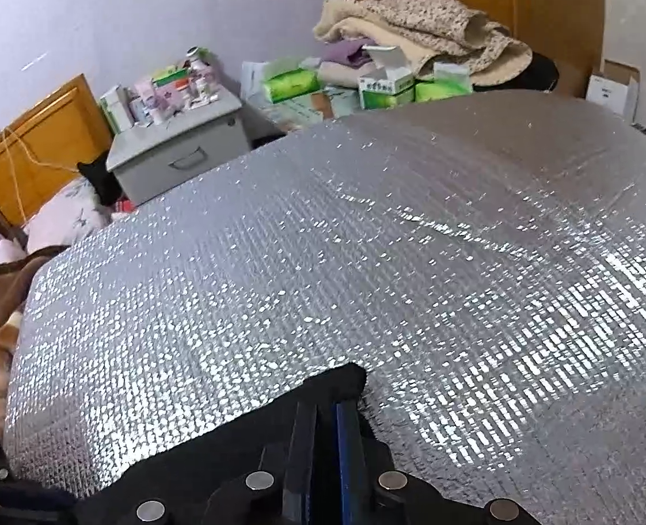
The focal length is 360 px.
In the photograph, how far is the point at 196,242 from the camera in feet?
0.786

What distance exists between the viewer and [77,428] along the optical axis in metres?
0.147

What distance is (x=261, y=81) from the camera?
2.805ft

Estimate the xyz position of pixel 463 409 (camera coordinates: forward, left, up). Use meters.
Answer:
(0.124, -0.056, -0.056)

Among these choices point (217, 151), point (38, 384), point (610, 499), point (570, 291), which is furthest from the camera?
point (217, 151)

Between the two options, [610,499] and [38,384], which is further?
[38,384]

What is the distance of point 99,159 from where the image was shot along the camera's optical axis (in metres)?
0.962

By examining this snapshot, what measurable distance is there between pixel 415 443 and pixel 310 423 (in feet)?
0.157

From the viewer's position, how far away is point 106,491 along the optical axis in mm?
110

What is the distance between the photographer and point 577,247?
171 mm

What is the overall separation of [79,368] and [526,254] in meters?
0.274

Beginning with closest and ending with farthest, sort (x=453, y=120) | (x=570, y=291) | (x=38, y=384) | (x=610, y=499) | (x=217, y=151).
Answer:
(x=610, y=499) → (x=570, y=291) → (x=38, y=384) → (x=453, y=120) → (x=217, y=151)

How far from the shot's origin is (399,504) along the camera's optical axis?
0.064 metres

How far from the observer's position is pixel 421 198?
0.224 m

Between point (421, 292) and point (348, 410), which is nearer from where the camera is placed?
point (348, 410)

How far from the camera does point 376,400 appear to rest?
0.134 metres

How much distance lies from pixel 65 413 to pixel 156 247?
0.137 m

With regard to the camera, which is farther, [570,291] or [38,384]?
[38,384]

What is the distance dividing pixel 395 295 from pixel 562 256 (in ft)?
0.335

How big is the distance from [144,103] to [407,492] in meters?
1.142

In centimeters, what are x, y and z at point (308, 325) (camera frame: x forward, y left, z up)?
(16.9, 0.7, -3.0)

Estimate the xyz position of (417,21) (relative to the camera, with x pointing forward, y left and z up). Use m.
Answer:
(0.610, -0.190, 0.521)

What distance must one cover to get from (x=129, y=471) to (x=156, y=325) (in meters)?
0.088
